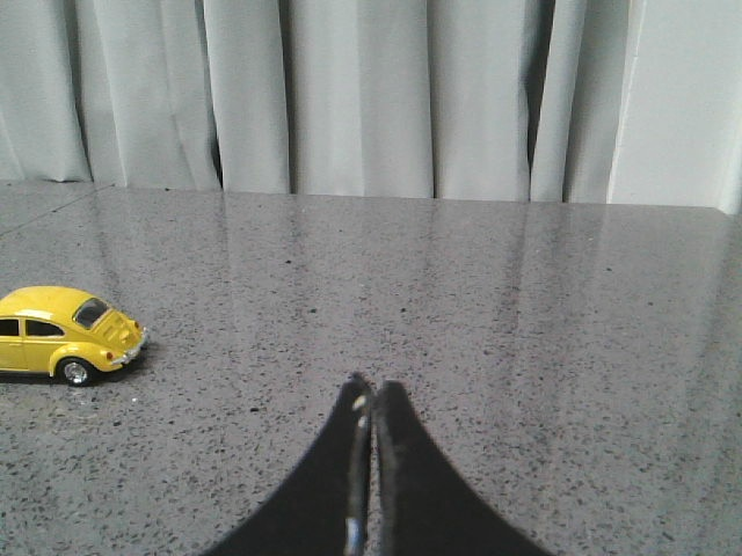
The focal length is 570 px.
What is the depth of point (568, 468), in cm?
24.5
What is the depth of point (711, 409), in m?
0.285
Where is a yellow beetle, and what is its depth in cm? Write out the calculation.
Location: (60, 330)
Edges: (61, 375), (80, 289)
Size in the image = √((80 − 61)² + (375 − 289)²) = 88 px
Real size ≈ 4.8 cm
Depth = focal length × real size ÷ size in the image = 570 × 4.8 ÷ 88 = 31.1 cm
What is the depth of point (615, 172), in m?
0.611
